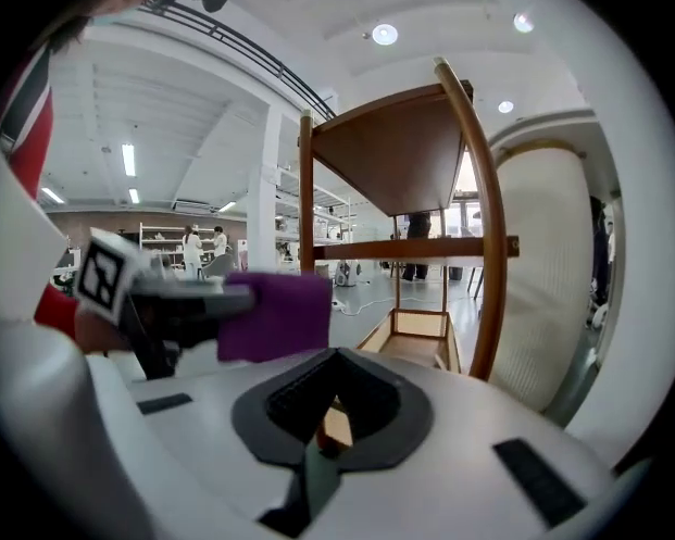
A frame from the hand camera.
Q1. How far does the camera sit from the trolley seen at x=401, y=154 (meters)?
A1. About 0.28 meters

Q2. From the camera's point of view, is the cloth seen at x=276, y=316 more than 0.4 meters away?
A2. Nope

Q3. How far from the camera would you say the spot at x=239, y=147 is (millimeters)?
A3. About 2294 millimeters

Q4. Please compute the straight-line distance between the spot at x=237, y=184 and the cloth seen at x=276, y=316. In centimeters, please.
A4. About 498 centimeters

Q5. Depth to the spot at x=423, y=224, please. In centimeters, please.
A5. About 224 centimeters

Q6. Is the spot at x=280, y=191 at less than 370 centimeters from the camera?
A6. Yep

